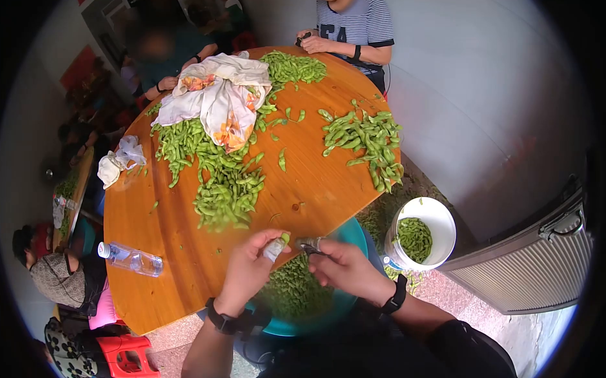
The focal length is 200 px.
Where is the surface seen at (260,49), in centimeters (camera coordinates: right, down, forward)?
(-22.0, -75.2, 85.6)

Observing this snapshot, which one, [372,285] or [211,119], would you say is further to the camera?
[211,119]

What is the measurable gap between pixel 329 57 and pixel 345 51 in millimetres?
80

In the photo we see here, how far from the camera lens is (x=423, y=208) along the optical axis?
32.31 inches

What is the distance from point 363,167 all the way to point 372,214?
2.753 ft

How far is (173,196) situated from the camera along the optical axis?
18.80 inches

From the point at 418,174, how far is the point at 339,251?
52.55 inches

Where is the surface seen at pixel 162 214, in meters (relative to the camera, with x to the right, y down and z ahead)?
(-0.398, 0.073, 0.455)

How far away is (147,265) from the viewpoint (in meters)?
0.329

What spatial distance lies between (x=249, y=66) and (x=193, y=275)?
575 mm

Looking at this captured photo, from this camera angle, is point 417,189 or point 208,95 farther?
point 417,189

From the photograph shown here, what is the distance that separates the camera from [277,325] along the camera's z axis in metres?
0.443

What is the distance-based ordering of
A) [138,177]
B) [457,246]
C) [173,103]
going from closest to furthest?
1. [173,103]
2. [138,177]
3. [457,246]

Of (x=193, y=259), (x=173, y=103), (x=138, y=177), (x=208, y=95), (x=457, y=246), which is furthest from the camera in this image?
(x=457, y=246)

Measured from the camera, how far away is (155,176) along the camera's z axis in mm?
537

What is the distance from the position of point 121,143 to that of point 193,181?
1.529 ft

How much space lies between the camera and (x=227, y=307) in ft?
0.763

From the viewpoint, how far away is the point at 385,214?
3.843 ft

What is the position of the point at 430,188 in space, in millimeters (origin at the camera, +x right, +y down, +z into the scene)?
(936, -1, 1245)

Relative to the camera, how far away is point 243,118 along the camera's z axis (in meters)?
0.470

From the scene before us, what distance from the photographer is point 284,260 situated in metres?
0.359

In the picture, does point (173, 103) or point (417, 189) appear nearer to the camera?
point (173, 103)

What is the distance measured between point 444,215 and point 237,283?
35.84 inches
